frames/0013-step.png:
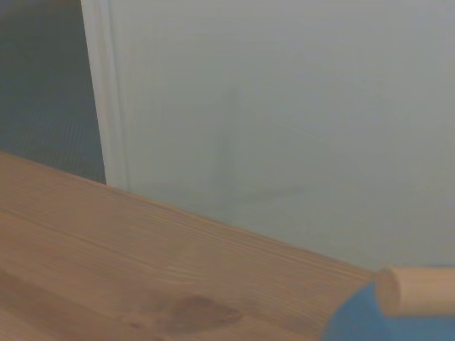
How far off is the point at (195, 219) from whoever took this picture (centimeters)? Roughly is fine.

47

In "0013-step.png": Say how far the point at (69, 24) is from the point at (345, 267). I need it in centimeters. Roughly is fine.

281

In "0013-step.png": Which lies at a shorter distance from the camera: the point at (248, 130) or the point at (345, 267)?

point at (345, 267)

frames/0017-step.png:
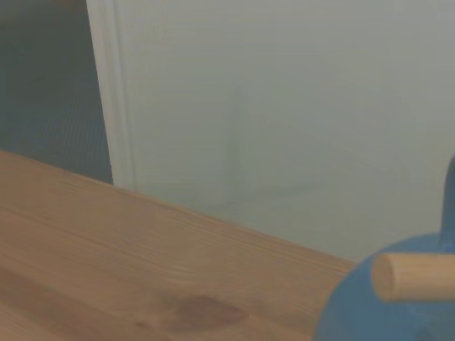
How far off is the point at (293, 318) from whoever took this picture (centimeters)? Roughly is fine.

38

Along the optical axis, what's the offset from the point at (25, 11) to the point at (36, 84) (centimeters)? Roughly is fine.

-76

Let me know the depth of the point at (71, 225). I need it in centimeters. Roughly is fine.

46

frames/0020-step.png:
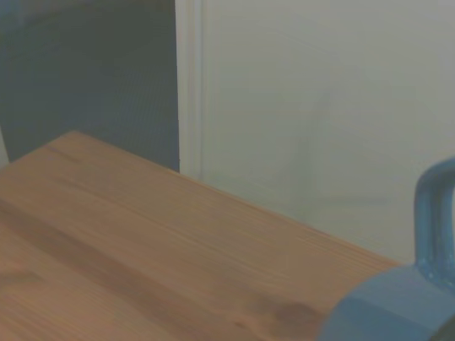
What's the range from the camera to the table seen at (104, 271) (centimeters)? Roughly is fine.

42

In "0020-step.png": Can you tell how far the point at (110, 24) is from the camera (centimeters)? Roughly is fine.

263

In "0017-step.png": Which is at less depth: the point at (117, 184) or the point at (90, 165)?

point at (117, 184)

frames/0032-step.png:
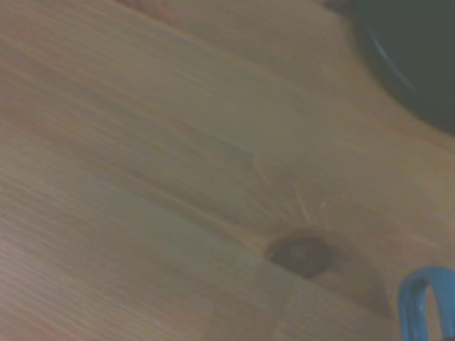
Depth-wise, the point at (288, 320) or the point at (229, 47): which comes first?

point at (288, 320)

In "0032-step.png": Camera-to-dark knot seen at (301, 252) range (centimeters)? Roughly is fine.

25

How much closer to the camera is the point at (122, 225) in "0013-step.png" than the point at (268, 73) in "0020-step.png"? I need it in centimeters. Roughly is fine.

35

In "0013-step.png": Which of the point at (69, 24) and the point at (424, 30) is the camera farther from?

point at (69, 24)

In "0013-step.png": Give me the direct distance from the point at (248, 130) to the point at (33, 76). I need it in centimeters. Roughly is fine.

180

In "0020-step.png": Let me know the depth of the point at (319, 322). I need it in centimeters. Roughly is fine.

38

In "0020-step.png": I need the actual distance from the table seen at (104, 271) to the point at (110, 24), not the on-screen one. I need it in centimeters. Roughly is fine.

242

